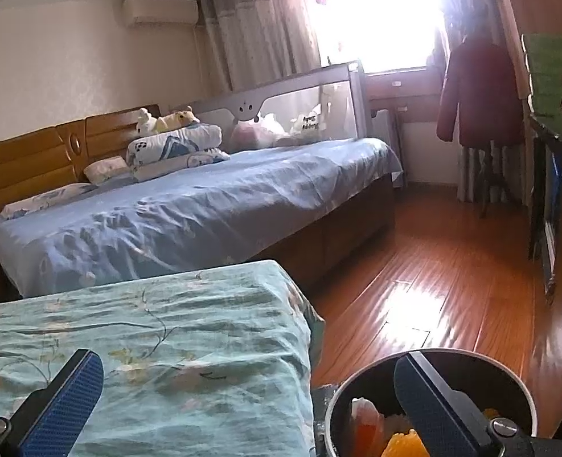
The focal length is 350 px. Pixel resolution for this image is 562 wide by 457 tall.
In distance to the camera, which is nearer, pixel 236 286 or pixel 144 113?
pixel 236 286

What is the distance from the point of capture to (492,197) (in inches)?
83.06

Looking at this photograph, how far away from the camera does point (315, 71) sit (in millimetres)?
2027

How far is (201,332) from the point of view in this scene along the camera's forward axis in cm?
38.4

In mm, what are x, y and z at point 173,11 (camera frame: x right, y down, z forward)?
(-1009, -2208, 2934)

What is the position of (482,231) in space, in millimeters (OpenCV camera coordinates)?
(1131, -3, 1736)

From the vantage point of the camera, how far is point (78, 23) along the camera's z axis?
232.1 cm

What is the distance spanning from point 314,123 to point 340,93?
0.266m

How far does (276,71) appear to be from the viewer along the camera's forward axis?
295.2 cm

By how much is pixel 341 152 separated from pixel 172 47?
2569 mm

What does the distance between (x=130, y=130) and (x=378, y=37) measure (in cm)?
223.4

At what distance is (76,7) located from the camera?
7.431ft

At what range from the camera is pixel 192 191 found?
991 millimetres

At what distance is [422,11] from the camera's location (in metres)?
2.134

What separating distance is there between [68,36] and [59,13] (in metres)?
0.255

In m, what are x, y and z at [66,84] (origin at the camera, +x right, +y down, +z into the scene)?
(-1.728, -1.231, 2.332)

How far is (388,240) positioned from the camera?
1807 millimetres

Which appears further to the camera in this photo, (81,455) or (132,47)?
(132,47)

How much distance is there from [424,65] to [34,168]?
3003mm

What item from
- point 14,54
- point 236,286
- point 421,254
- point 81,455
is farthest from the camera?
point 14,54

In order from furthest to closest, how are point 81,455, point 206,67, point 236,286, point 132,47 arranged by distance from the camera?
point 206,67 > point 132,47 > point 236,286 > point 81,455

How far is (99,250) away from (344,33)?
2709 mm

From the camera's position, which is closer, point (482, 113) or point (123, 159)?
point (482, 113)
